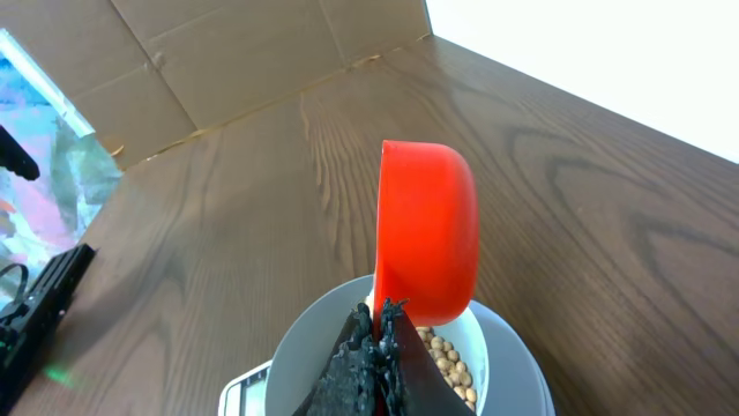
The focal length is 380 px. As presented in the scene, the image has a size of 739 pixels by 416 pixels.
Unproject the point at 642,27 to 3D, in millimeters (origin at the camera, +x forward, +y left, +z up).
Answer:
(350, -261, 169)

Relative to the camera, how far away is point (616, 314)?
25.2 cm

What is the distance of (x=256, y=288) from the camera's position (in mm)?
398

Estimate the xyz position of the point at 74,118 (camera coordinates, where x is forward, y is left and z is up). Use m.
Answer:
(0.823, 0.646, 0.194)

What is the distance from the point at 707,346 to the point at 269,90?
33.47 inches

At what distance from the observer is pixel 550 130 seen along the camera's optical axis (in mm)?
437

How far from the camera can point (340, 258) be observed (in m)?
0.39

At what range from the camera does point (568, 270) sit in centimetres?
28.9

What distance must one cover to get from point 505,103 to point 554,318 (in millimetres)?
344

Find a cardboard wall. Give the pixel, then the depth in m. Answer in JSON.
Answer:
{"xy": [231, 58], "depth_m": 0.817}

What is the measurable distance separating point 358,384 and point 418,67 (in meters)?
0.76

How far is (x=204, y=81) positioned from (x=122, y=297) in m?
0.53

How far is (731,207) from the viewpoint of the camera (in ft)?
0.93

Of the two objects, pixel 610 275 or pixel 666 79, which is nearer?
pixel 610 275

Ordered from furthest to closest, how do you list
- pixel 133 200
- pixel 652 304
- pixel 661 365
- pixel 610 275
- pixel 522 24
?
pixel 133 200 → pixel 522 24 → pixel 610 275 → pixel 652 304 → pixel 661 365

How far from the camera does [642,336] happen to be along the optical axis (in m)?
0.24

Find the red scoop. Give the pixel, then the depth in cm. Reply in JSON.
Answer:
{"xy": [426, 231], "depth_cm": 10.5}

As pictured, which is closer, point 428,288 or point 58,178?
point 428,288

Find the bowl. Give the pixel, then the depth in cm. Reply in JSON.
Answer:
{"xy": [311, 346], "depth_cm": 23.3}

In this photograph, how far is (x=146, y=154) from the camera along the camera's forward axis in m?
0.89
